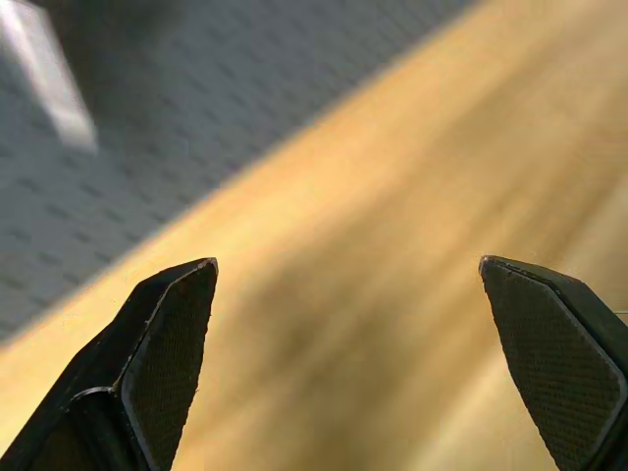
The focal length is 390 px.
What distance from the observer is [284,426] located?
201 millimetres

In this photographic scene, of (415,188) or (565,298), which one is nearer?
(565,298)

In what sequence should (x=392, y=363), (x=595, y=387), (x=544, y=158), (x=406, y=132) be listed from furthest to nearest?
1. (x=406, y=132)
2. (x=544, y=158)
3. (x=392, y=363)
4. (x=595, y=387)

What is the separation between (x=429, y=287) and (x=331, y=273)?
63 mm

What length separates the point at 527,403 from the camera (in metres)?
0.08

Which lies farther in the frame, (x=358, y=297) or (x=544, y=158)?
(x=544, y=158)

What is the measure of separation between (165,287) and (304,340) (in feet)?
0.54

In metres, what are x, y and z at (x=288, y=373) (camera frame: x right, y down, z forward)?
(-0.014, 0.078, 0.219)

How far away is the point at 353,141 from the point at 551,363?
0.28 m

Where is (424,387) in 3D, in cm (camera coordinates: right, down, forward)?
(5.8, 7.9, 20.1)

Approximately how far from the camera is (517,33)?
0.40 m

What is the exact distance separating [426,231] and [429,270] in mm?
32

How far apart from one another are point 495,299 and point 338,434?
133 mm

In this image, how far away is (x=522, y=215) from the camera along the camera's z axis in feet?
0.84

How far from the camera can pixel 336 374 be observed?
214 mm

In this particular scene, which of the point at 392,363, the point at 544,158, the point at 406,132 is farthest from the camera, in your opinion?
the point at 406,132

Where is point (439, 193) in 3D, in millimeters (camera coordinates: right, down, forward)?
(91, -31, 282)

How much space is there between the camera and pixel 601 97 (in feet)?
1.02

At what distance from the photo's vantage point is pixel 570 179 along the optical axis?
26.6 cm

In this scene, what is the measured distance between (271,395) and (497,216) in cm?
18.5

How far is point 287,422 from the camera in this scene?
20.3 cm

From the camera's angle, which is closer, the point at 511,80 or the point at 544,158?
the point at 544,158

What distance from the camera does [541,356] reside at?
7.8cm
